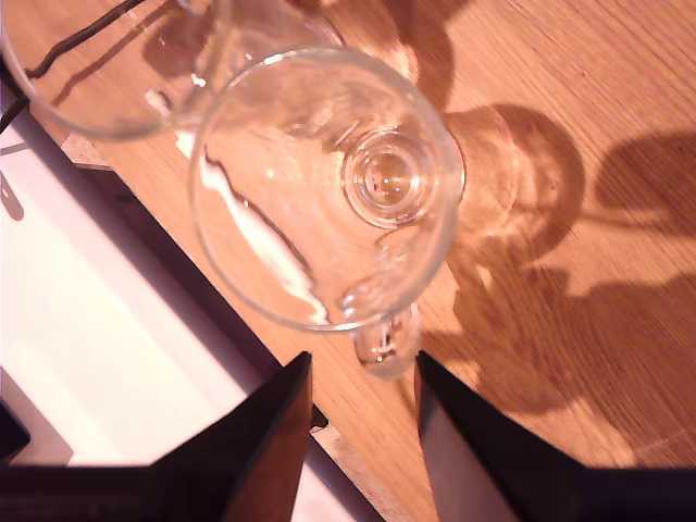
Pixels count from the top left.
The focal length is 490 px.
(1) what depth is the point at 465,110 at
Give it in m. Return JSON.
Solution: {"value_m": 0.204}
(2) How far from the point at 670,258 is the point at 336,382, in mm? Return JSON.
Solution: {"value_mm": 153}
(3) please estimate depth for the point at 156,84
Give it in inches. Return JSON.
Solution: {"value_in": 9.2}
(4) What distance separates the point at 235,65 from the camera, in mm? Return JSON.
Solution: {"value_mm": 222}
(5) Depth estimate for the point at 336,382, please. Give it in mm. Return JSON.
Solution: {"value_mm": 241}
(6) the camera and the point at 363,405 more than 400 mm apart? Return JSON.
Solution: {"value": false}
